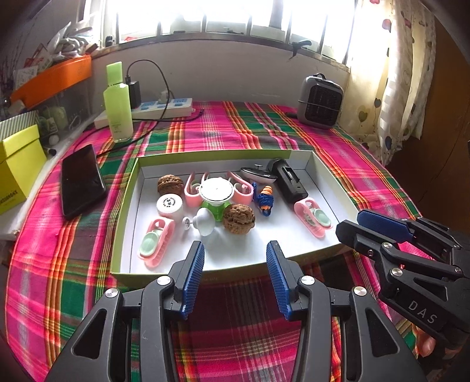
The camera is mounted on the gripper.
[request] If I drag the brown walnut at <238, 218> straight away from the heater at <320, 101>, which way does it move in the image, right or left?
[reply] left
[request] Poking the power strip at <160, 107> so it drifts away from the phone at <80, 179>: right or left side, as the camera sees it?
[reply] left
[request] If the photo were flipped upside down, which of the green bottle at <117, 105> or the phone at <80, 179> would end up nearer the top edge?
[reply] the phone
[request] In a depth map from this camera where larger values mean farther, would the brown walnut at <238, 218> have a smaller value than the heater at <320, 101>?
[reply] yes
[request] A robot computes the horizontal offset from the power strip at <160, 107> to the brown walnut at <238, 218> in image pixels, with x increasing rightward. Is that offset negative or positive?
[reply] positive
[request] Is it wrong to say that the phone at <80, 179> sits right of the heater at <320, 101> from the camera's point of view?
[reply] yes
